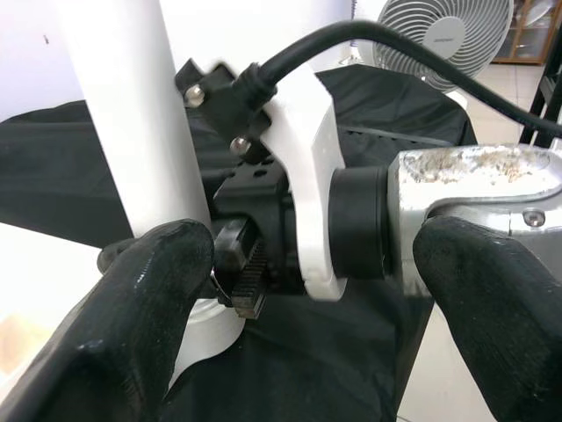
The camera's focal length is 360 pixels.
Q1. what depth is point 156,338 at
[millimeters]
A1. 65

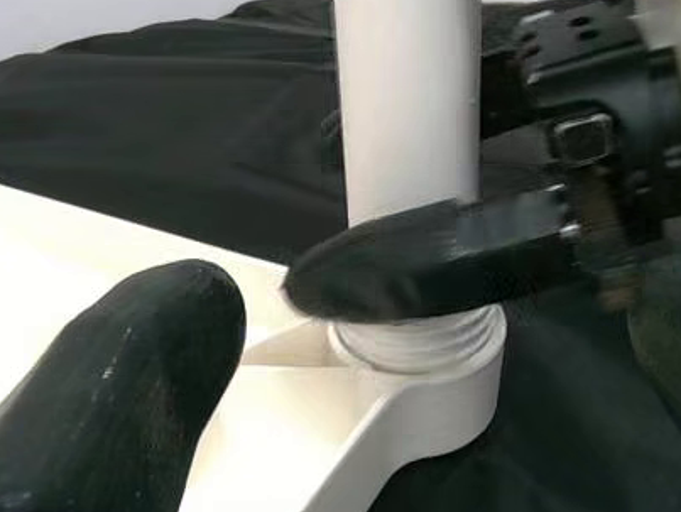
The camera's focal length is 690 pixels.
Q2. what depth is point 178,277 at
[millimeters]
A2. 89

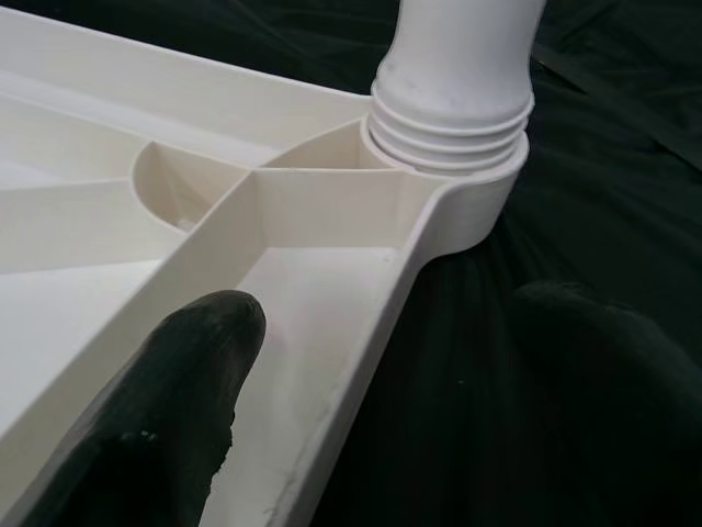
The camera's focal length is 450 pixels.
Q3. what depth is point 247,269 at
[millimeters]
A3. 172

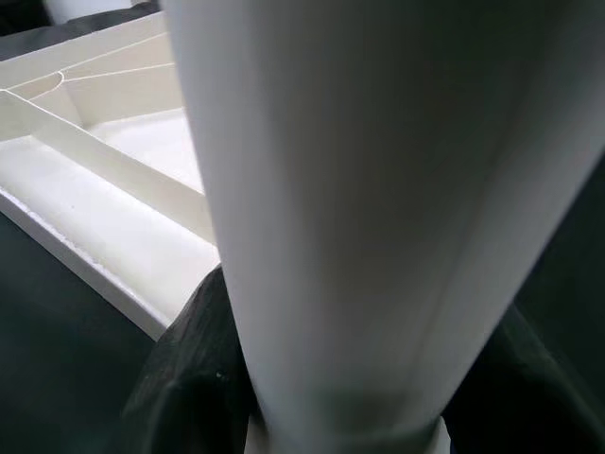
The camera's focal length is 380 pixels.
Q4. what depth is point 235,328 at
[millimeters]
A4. 63

